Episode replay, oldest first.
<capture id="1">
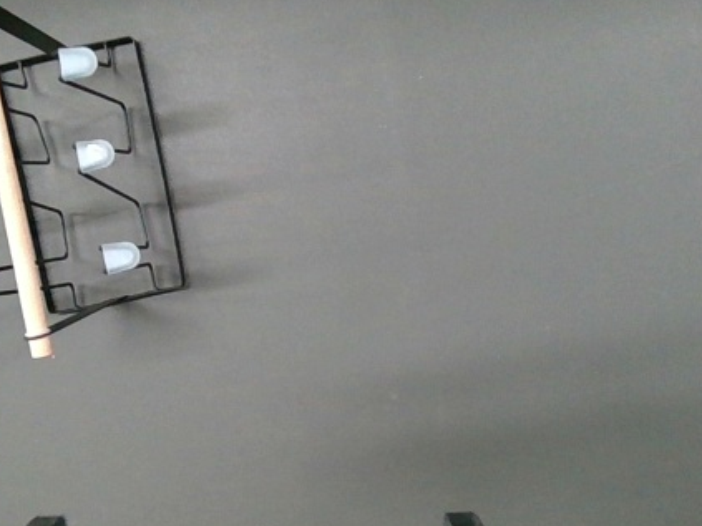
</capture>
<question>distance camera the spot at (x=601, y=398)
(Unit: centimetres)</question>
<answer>62.4</answer>
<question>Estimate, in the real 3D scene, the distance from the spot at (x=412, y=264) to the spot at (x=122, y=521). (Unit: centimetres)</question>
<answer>38.3</answer>
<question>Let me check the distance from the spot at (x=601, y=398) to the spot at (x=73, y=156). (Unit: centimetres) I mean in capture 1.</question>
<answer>54.5</answer>
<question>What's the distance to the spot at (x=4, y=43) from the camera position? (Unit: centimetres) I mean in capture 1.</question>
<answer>57.0</answer>
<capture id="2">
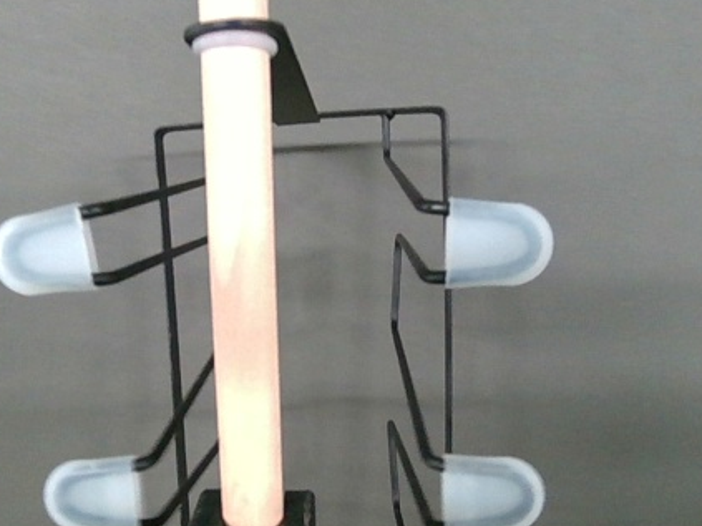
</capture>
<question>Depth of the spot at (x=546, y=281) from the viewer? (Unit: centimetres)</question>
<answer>37.5</answer>
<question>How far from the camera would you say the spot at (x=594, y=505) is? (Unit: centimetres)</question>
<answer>40.2</answer>
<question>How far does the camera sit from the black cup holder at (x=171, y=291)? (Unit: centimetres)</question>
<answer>36.3</answer>
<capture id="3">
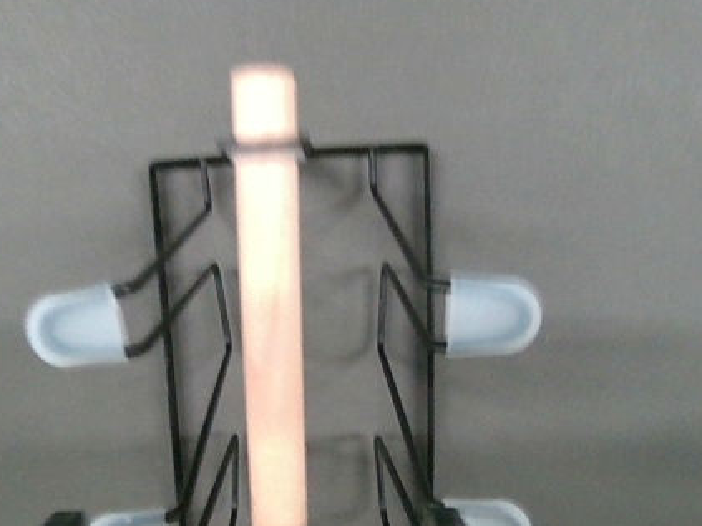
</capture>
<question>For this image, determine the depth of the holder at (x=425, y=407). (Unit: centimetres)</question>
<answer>33.1</answer>
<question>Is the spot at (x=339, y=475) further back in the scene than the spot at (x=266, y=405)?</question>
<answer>yes</answer>
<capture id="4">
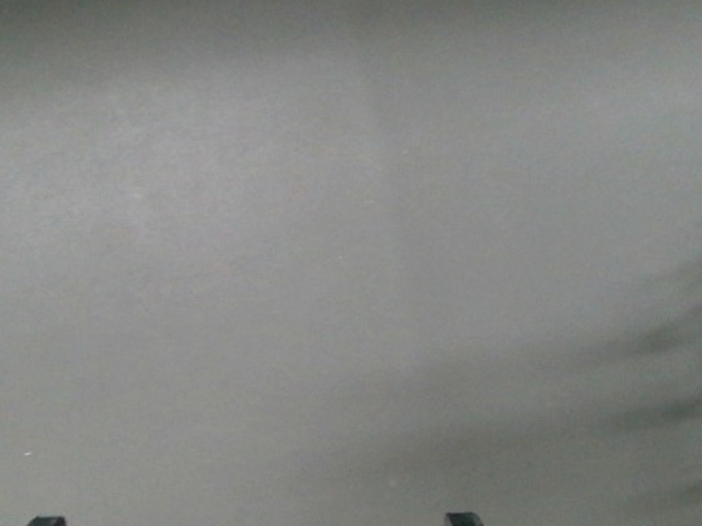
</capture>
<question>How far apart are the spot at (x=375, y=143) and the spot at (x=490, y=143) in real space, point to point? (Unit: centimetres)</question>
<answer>9.8</answer>
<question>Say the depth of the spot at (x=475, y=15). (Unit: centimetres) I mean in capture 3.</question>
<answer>31.0</answer>
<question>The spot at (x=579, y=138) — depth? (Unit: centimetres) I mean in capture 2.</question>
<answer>36.2</answer>
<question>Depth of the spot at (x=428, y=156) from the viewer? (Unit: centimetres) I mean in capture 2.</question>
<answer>35.9</answer>
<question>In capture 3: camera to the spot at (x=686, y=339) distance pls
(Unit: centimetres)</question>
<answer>33.5</answer>
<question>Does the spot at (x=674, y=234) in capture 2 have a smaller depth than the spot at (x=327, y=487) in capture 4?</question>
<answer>yes</answer>
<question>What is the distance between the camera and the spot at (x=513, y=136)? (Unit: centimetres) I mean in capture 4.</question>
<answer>57.0</answer>
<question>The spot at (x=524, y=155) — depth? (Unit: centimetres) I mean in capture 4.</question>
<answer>57.1</answer>
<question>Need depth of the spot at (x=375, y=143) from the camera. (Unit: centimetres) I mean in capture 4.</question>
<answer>56.1</answer>
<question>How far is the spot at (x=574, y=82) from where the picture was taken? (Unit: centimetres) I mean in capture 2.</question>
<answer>35.6</answer>
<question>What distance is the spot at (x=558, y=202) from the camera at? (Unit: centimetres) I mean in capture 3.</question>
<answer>32.3</answer>
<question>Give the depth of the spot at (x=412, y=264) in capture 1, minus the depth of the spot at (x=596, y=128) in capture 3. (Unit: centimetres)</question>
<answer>28.4</answer>
